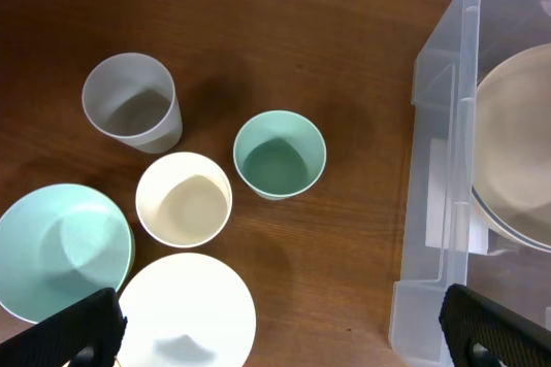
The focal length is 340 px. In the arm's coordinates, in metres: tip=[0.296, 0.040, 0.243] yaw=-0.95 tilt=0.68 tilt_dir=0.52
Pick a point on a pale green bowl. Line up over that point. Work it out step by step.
Pale green bowl: pixel (61, 240)
Spot straight below the gripper: (264, 274)
Gap right in the image ≈ -0.202 m
Gap up in the image ≈ 0.030 m
Image right, in the arm's axes = (cos(yaw), sin(yaw)) = (cos(-0.95), sin(-0.95)) = (0.582, -0.813)
Image up, in the arm's axes = (-sin(yaw), cos(yaw)) = (0.813, 0.582)
Move = gap right × image right + gap up × image up = -0.202 × (0.582, -0.813) + 0.030 × (0.813, 0.582) = (-0.093, 0.182) m
Goal = tip + move = (0.296, 0.040) + (-0.093, 0.182) = (0.203, 0.222) m
Length of the move = √((-0.093)² + 0.182²) = 0.204 m
Lined up already (within 0.02 m)? 0.204 ≥ 0.02, so no
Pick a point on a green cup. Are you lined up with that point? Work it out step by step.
Green cup: pixel (279, 143)
Spot straight below the gripper: (264, 274)
Gap right in the image ≈ 0.011 m
Gap up in the image ≈ 0.134 m
Image right, in the arm's axes = (cos(yaw), sin(yaw)) = (cos(-0.95), sin(-0.95)) = (0.582, -0.813)
Image up, in the arm's axes = (-sin(yaw), cos(yaw)) = (0.813, 0.582)
Move = gap right × image right + gap up × image up = 0.011 × (0.582, -0.813) + 0.134 × (0.813, 0.582) = (0.115, 0.069) m
Goal = tip + move = (0.296, 0.040) + (0.115, 0.069) = (0.411, 0.109) m
Length of the move = √(0.115² + 0.069²) = 0.134 m
Lined up (within 0.02 m)? 0.134 ≥ 0.02, so no
